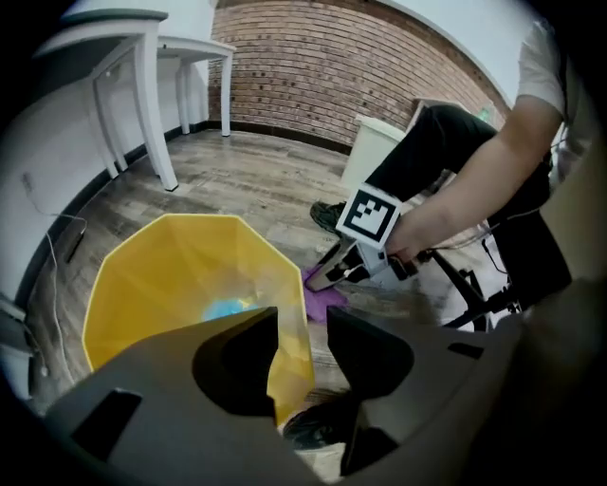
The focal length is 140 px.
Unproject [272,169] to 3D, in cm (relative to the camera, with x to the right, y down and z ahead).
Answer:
(-18.0, -41.4, 78.6)

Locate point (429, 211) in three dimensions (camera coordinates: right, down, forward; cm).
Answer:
(17.0, -3.8, 15.4)

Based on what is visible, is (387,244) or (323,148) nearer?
(387,244)

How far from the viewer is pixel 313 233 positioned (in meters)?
0.545

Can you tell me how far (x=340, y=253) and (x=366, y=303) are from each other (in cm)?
32.1

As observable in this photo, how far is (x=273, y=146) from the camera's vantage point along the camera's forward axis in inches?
40.17

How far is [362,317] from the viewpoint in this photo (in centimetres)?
7.2

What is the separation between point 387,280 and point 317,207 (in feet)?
1.452

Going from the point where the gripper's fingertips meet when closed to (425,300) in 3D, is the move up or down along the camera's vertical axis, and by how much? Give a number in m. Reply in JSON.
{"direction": "down", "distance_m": 0.200}

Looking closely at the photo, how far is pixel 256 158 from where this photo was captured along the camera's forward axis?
2.778 ft

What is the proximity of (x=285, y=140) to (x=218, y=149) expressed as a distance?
24.46 inches

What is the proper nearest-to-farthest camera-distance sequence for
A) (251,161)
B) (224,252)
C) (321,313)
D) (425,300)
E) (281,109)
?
(224,252) < (321,313) < (425,300) < (251,161) < (281,109)

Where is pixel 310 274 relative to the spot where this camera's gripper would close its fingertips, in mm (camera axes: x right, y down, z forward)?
(5, 10, 141)

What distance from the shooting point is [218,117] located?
1062mm

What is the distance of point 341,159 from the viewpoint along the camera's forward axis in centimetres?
114.2

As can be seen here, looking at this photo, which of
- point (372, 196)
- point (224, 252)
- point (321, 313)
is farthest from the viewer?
point (321, 313)

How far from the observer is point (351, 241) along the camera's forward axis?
185mm

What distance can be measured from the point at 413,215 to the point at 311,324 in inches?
13.78

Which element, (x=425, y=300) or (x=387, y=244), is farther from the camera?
(x=425, y=300)

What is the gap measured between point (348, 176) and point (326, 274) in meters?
0.770

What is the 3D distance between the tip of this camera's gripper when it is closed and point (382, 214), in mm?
130

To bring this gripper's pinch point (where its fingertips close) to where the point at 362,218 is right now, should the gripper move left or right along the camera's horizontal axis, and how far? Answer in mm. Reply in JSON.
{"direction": "right", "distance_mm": 64}

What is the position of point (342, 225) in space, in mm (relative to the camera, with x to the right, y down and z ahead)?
(49, -17, 173)

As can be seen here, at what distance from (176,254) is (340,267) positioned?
0.228 metres

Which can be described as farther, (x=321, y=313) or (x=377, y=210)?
(x=321, y=313)

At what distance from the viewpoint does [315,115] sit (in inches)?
40.12

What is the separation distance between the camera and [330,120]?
103.2 cm
